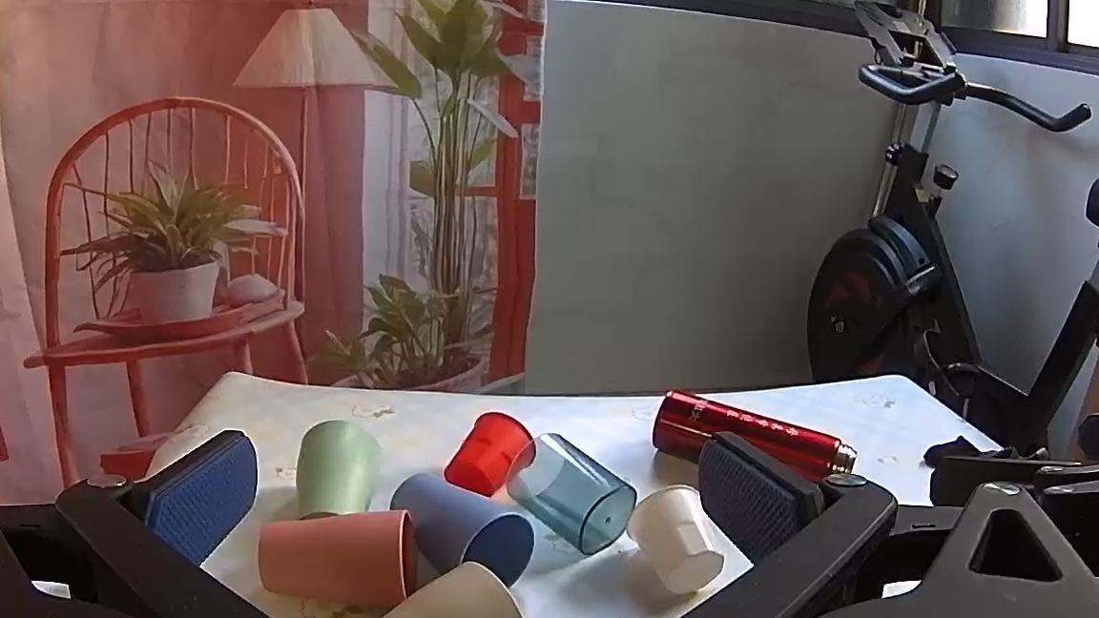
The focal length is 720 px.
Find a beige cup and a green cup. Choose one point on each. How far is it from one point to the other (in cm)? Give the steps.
Beige cup: at (465, 601), depth ~ 39.7 cm
Green cup: at (342, 454), depth ~ 55.8 cm
Gap in the image plane ~ 11.2 cm
Depth gap = 55.8 - 39.7 = 16.1 cm
Total distance = sqrt(gap in the image plane**2 + depth gap**2) = sqrt(11.2**2 + 16.1**2) = 19.6 cm
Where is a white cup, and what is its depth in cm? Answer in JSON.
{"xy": [671, 527], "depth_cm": 49.4}
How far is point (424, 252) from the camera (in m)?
1.262
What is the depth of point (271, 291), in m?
1.101
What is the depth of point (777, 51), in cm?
157.2
